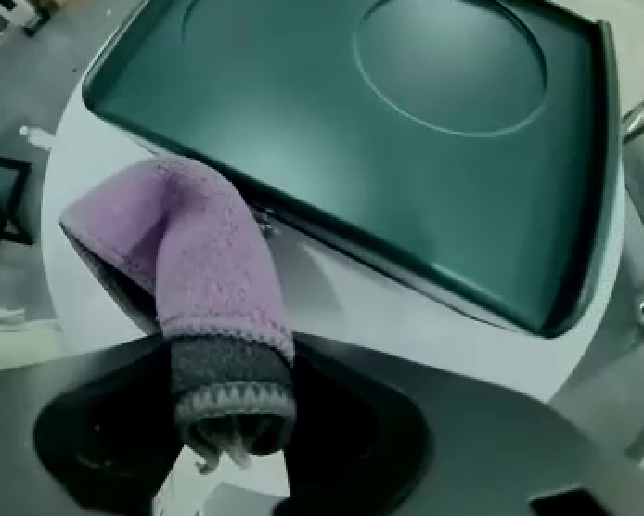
Question: Looking at this photo, what's the depth of the point at <386, 73>?
Answer: The camera is 100 millimeters from the point at <386, 73>.

Question: How far from the camera would you say the point at <225, 129> is?
Answer: Around 104 millimeters.

Question: Estimate, in the real 3D scene, the distance from the box @ <379, 106> to the point at <368, 218>.
Answer: Just about 43 millimeters.

Question: the point at <15, 52> vs the point at <368, 218>, which is further away
Answer: Probably the point at <15, 52>.

Question: Relative to the camera, is the point at <47, 121> farther off than the point at <179, 281>?
Answer: Yes.

